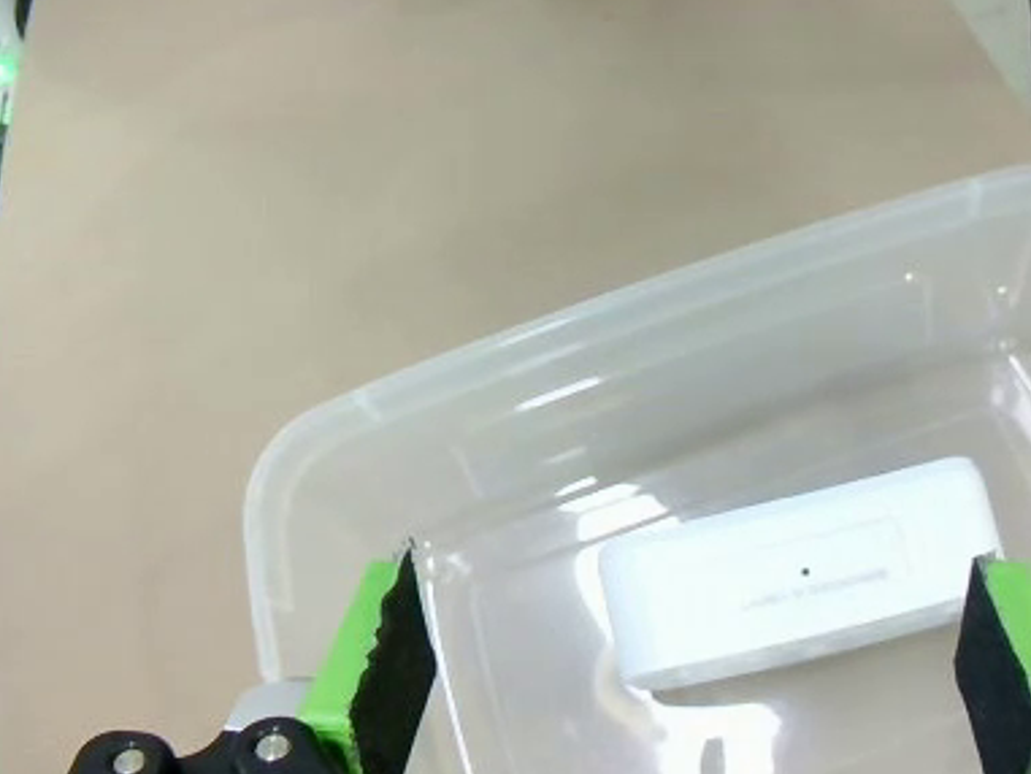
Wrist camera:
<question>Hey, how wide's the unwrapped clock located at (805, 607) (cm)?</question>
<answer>5.3 cm</answer>
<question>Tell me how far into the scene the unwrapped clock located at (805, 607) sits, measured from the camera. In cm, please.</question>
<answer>30.1 cm</answer>
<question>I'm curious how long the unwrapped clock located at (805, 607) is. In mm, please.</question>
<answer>131 mm</answer>
